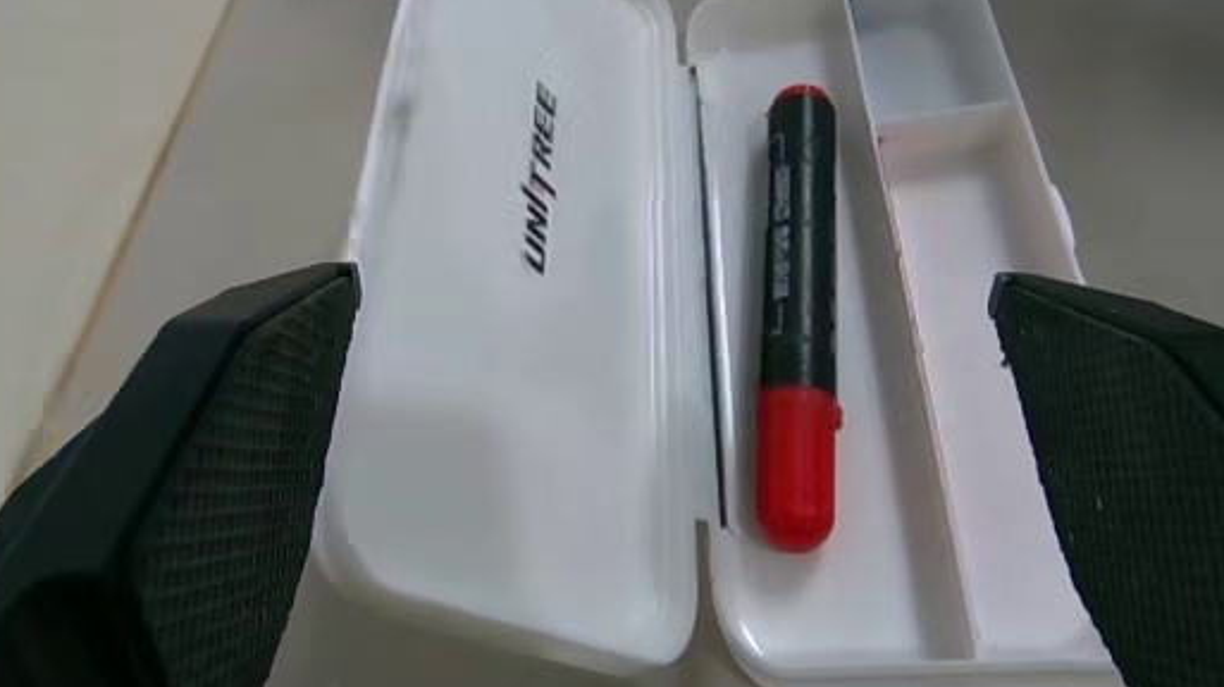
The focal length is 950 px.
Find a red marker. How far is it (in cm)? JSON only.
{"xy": [798, 418], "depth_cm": 19.4}
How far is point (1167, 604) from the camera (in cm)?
7.2
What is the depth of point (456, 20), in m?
0.193
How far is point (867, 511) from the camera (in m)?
0.191
